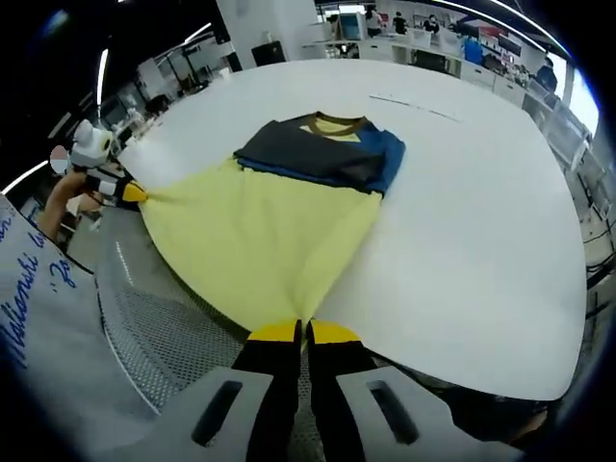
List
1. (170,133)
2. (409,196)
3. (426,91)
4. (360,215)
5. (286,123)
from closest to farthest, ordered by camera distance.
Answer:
(360,215)
(409,196)
(286,123)
(426,91)
(170,133)

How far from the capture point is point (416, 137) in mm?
349

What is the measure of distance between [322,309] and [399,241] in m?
0.130

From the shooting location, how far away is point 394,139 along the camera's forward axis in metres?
0.327

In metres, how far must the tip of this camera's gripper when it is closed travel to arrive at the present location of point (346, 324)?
0.097

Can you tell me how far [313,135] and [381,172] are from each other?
0.538 feet

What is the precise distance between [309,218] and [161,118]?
1.597 m

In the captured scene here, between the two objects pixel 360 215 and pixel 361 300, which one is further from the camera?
pixel 360 215

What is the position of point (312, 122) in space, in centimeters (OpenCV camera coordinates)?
(1.9, -24.5, 41.1)

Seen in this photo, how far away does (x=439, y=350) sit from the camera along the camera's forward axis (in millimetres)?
160

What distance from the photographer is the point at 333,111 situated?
0.460m

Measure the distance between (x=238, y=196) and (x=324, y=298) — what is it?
0.206 metres

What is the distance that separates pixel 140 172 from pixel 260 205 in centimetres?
68.3

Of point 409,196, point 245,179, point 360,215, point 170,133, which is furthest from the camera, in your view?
point 170,133

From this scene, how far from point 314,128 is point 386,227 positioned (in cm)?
26.8

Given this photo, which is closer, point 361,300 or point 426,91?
point 361,300

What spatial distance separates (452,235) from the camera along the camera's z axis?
0.227 metres

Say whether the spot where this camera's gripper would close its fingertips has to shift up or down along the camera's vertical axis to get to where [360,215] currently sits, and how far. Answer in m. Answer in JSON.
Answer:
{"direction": "up", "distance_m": 0.077}

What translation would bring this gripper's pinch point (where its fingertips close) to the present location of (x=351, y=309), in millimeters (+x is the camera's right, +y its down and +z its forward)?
(42, 32, 86)

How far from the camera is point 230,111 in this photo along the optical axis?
0.634 meters

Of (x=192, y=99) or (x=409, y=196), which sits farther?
(x=192, y=99)

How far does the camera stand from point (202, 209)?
0.949 feet

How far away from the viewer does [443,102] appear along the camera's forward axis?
16.77 inches

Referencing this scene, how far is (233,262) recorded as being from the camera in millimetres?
224

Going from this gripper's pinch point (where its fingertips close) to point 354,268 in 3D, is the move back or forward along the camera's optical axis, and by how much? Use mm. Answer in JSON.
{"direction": "forward", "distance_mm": 111}

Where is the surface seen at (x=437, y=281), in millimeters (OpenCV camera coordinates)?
(161, 60, 203)

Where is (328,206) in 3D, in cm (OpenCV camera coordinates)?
(3.3, -3.4, 27.2)
